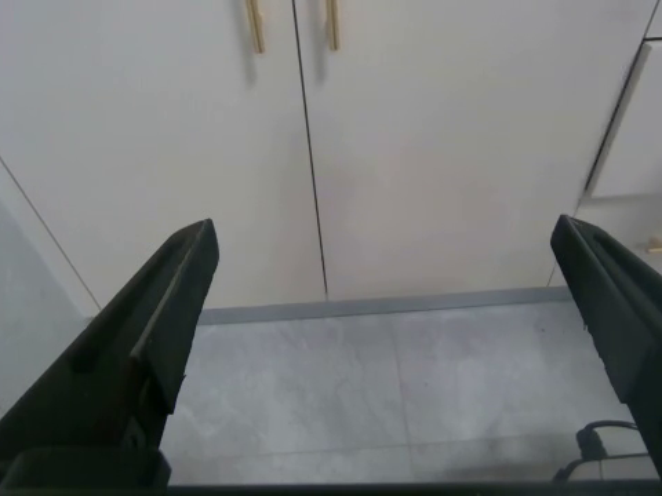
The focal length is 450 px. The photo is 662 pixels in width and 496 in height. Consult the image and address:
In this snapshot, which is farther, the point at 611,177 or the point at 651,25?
the point at 611,177

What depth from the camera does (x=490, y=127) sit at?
0.58 meters

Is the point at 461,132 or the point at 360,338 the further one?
the point at 360,338

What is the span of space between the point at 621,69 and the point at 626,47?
2.7 cm

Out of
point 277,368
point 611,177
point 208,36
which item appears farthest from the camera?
point 277,368

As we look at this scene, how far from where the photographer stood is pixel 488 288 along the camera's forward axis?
2.708 ft

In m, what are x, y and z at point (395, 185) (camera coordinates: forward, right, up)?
(0.642, 0.093, 0.091)

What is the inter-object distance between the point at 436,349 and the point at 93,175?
653 mm

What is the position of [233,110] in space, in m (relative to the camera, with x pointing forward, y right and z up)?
(0.554, -0.118, 0.168)

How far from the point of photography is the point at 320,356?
871 mm

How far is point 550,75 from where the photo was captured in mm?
536

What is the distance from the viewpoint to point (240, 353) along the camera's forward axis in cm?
88.6

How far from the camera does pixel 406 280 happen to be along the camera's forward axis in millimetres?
796

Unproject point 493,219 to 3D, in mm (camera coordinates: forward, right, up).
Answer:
(700, 259, 46)

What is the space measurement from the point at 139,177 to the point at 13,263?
0.727 ft

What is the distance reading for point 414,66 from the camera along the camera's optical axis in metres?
0.52

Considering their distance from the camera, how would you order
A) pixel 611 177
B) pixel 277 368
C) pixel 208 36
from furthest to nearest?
pixel 277 368 > pixel 611 177 > pixel 208 36

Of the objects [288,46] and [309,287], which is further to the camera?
[309,287]

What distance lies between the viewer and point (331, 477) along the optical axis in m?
0.72

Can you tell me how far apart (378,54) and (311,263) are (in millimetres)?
355

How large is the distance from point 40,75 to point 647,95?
744 millimetres

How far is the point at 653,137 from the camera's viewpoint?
1.990 feet

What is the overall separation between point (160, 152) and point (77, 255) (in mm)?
246
